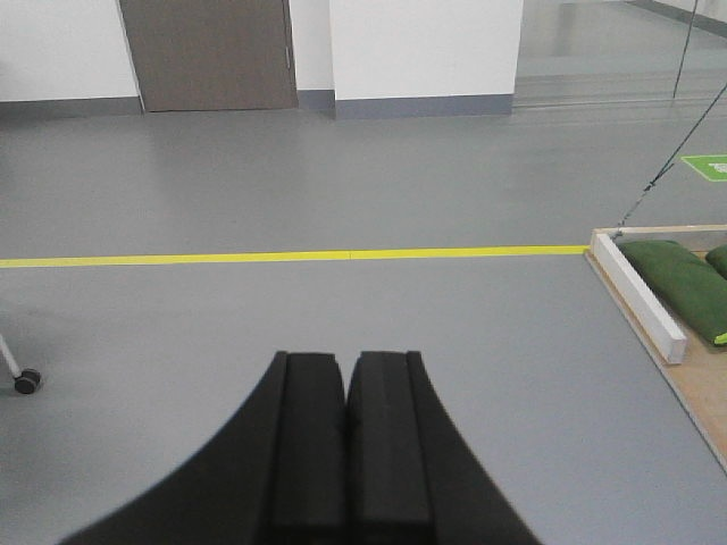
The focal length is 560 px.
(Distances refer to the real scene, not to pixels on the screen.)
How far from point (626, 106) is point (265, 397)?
130.52 inches

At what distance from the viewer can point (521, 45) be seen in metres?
2.973

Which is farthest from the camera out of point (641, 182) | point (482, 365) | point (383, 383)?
point (641, 182)

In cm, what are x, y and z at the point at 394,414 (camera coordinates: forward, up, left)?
(11.3, -3.4, -0.9)

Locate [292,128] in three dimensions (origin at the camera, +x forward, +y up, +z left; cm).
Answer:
(298.0, 62.5, 30.8)

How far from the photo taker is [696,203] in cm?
204.9

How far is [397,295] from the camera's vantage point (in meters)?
1.636

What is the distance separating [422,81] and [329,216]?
4.044 ft

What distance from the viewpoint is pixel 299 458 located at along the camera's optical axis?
0.104 metres

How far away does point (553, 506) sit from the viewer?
41.08 inches

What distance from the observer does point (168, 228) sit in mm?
2080

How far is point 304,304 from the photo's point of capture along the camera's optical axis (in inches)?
63.94

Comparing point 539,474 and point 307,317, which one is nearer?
point 539,474

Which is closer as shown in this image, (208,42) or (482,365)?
(482,365)

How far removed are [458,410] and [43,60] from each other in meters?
3.120

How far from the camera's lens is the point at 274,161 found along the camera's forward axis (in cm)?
259.1

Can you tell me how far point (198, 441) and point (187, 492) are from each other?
121.8 centimetres

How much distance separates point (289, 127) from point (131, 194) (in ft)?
3.180

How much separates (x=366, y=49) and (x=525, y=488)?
2350mm

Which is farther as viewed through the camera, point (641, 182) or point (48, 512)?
point (641, 182)

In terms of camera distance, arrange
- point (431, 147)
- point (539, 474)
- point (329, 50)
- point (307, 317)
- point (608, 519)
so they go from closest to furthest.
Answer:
point (608, 519) → point (539, 474) → point (307, 317) → point (431, 147) → point (329, 50)

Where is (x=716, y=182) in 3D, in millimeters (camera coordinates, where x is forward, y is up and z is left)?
(2181, 247, -1410)

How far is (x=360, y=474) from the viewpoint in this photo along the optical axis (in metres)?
0.097
